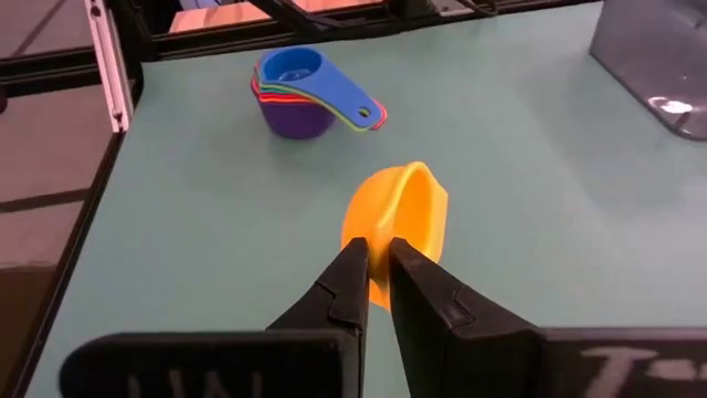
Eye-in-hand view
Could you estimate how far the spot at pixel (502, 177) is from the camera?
31.7 centimetres.
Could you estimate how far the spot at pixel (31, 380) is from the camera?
24.2 centimetres.
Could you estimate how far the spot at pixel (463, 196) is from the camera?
30.8 centimetres.
